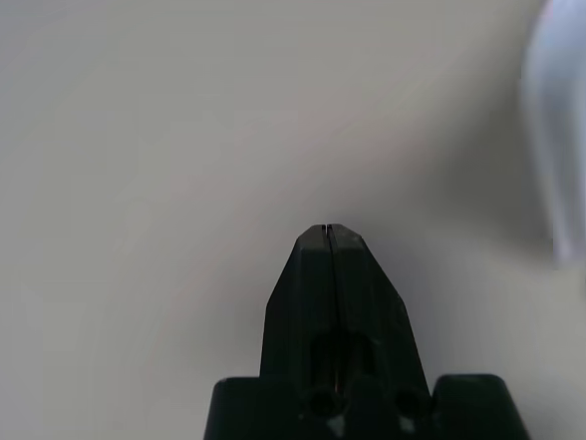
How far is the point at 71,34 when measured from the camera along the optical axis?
0.814 ft

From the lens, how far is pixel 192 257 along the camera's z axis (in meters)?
0.173

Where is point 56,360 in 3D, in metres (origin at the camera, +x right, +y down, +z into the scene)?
(-0.111, 0.066, 0.183)

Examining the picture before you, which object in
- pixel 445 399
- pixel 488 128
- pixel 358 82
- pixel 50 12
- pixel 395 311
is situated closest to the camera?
pixel 445 399

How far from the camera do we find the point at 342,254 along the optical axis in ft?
0.311

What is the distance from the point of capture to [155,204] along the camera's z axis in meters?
0.188

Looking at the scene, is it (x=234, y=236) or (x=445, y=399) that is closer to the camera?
(x=445, y=399)

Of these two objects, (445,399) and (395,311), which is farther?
(395,311)

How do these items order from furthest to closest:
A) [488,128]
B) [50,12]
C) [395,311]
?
[50,12] > [488,128] > [395,311]

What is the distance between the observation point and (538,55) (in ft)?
0.461

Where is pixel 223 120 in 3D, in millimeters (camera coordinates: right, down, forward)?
(-33, -47, 188)

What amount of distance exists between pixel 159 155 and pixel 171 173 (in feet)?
0.044

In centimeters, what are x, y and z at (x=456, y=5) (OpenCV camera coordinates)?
(6.7, -8.8, 16.1)

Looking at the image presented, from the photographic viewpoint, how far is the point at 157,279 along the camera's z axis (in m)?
0.176

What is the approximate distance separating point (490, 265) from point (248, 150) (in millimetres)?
109

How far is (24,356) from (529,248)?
22.5 cm

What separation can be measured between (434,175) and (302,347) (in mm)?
96

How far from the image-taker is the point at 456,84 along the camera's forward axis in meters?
0.152

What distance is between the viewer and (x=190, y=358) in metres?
0.160

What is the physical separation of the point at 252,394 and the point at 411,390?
0.026 m

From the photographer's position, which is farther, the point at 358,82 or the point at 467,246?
the point at 358,82

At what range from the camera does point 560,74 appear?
0.136m

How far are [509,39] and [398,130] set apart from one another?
53mm
